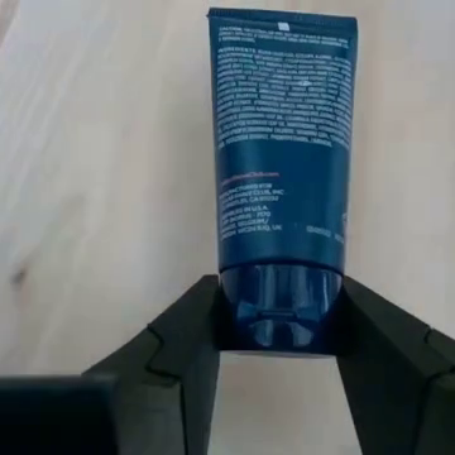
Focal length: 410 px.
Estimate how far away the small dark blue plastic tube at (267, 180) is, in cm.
9.4
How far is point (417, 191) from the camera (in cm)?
17.5
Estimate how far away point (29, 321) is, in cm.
11.7
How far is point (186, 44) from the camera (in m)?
0.16
